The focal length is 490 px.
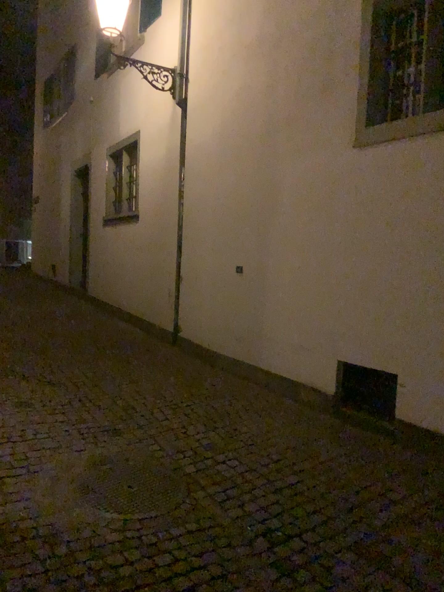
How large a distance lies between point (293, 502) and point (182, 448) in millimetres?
1025

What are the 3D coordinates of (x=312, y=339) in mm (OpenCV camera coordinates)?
(858, 475, 4633)

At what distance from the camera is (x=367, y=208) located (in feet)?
13.5

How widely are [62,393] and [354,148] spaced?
3486 millimetres

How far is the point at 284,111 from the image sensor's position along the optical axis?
488cm

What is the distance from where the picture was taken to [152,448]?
370 cm

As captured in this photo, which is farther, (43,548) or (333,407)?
(333,407)

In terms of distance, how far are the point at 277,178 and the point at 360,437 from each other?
260 centimetres

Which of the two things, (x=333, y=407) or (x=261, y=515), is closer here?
(x=261, y=515)

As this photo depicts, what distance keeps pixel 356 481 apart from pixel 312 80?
3.49m

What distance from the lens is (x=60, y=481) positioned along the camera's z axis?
3.12 meters

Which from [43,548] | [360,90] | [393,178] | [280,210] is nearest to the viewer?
[43,548]

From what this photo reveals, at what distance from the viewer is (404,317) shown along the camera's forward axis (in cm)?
380

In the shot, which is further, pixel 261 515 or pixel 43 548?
pixel 261 515

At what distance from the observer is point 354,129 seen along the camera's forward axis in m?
4.24

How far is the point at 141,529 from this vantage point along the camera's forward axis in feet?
8.79

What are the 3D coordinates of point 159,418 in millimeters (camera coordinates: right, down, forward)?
(-537, 1126, 4289)

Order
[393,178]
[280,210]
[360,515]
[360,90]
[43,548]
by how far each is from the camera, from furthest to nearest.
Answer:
[280,210] > [360,90] > [393,178] > [360,515] > [43,548]

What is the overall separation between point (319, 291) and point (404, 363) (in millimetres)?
1056

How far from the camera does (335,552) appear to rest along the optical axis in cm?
254

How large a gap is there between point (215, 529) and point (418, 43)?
3703mm

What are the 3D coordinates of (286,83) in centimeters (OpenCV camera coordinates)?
(65, -203, 483)

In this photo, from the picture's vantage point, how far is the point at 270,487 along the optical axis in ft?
10.5
